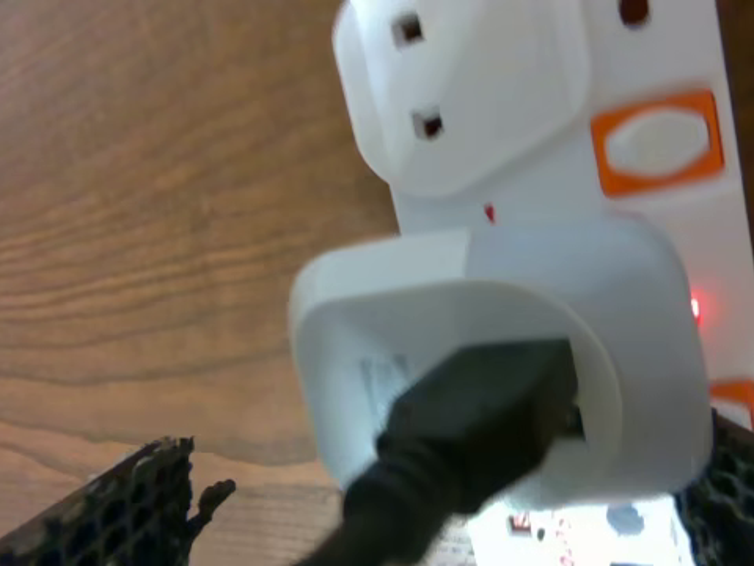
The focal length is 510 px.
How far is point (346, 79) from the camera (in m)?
0.102
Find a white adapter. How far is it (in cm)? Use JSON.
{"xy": [409, 297], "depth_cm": 7.5}
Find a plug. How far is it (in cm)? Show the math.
Location: (465, 71)
Endpoints: (346, 99), (585, 99)
Size in the image = 585 - 346 = 239 px
Actual size: about 4.6 cm
Depth = focal length * actual size / size in the image = 510 * 4.6 / 239 = 9.8 cm
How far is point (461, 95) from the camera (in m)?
0.095
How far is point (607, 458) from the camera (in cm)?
6.9
